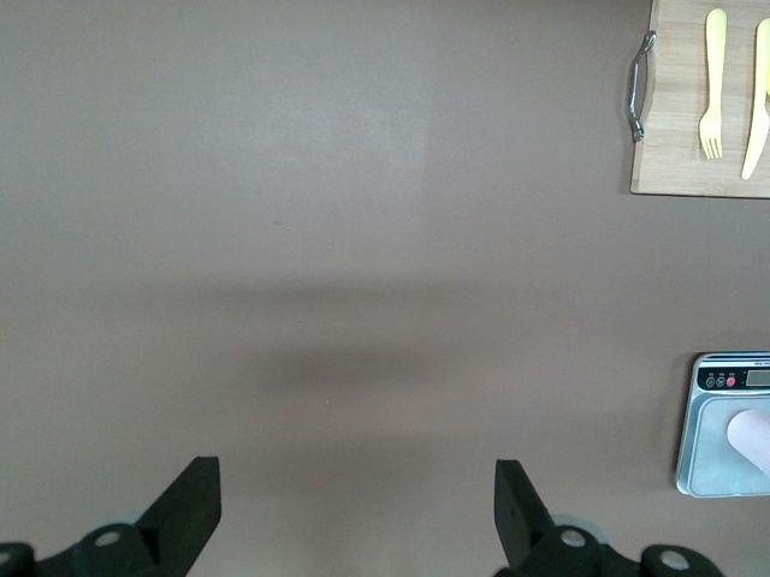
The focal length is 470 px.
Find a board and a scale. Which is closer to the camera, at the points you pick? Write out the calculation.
Board: at (680, 132), depth ≈ 54.3 cm
Scale: at (710, 463), depth ≈ 60.9 cm
Compare the depths: 54.3 < 60.9
Closer to the camera: board
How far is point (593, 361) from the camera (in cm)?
59.8
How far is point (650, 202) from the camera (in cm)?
56.5
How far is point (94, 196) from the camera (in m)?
0.500
